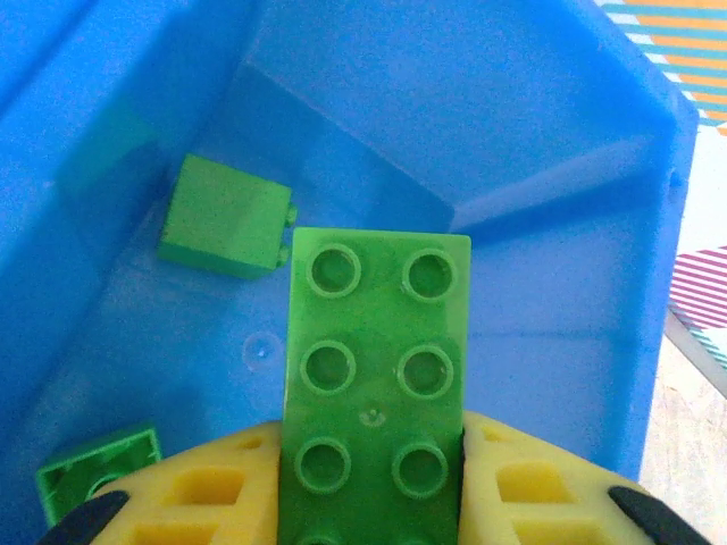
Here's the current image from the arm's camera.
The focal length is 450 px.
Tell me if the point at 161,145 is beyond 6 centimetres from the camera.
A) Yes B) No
A
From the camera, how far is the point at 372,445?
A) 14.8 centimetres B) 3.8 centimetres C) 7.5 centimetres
C
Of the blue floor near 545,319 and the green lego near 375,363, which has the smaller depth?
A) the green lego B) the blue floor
A
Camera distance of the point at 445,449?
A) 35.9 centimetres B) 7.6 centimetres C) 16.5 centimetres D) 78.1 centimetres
B
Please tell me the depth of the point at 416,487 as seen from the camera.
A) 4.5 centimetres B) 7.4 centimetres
B
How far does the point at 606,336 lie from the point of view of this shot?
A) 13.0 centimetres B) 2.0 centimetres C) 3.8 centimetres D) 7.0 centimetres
A
